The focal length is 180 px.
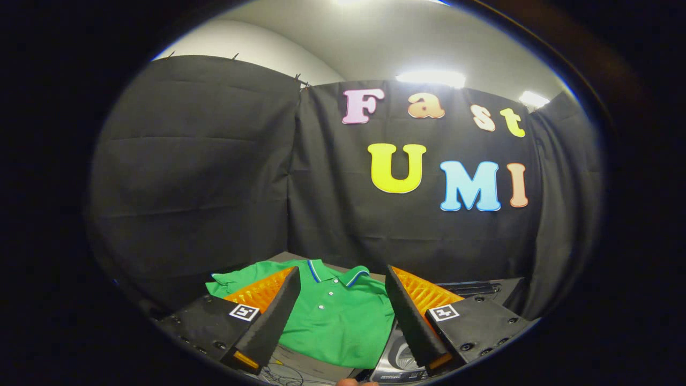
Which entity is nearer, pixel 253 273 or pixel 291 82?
pixel 253 273

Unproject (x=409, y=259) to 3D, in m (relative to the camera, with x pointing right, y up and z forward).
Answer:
(0.337, -0.372, 0.867)

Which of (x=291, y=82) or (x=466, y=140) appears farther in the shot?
(x=291, y=82)

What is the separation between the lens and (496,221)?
722 millimetres

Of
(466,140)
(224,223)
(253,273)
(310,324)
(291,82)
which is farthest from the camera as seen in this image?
(291,82)

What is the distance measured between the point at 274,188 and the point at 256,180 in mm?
120

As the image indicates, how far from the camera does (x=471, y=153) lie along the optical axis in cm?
79.3

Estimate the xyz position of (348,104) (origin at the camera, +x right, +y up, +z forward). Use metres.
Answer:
(0.005, 0.714, 0.989)

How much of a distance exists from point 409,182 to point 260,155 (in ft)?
2.750

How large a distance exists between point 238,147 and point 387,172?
2.675 feet

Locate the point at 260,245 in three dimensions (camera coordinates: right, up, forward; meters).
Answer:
(-0.472, -0.278, 0.835)

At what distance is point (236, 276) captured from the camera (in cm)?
32.5

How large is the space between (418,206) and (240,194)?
0.926 m

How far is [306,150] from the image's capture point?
3.255ft

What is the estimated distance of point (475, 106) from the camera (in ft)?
2.503

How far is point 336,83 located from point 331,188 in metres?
0.884

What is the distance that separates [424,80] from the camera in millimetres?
923

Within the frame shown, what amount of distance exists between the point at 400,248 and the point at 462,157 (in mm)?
684

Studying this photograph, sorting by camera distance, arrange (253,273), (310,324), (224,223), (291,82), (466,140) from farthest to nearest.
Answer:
1. (291,82)
2. (466,140)
3. (224,223)
4. (253,273)
5. (310,324)

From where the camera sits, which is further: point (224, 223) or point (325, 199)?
point (325, 199)

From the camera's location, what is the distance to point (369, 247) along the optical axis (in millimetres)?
936

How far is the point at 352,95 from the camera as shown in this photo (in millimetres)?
984

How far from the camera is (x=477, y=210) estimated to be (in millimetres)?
770
